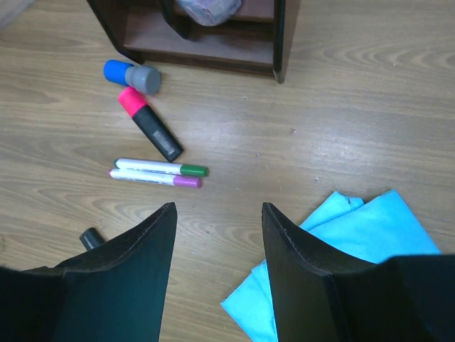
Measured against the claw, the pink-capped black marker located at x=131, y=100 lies left.
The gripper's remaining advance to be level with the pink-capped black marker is 21 cm.
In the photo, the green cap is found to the left of the gripper.
